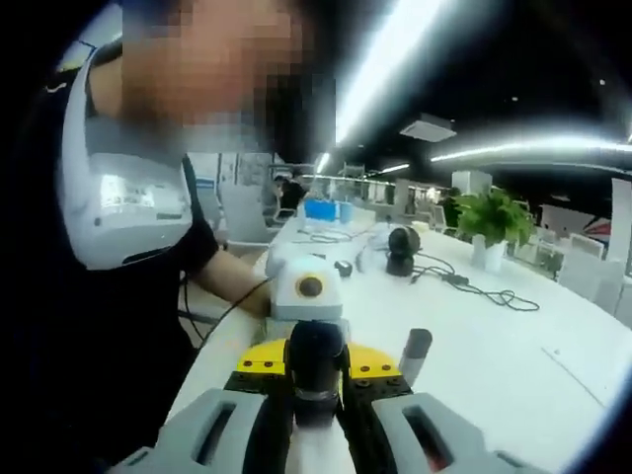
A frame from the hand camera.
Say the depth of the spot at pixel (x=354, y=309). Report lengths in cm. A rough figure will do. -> Around 39 cm.
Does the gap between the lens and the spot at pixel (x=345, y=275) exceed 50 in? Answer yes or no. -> No.
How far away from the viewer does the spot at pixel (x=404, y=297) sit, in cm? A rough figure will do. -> Around 44 cm.
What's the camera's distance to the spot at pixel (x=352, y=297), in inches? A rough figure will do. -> Around 17 in.
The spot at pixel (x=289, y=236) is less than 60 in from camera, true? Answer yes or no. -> Yes.
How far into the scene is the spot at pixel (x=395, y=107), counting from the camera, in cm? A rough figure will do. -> Around 289 cm.
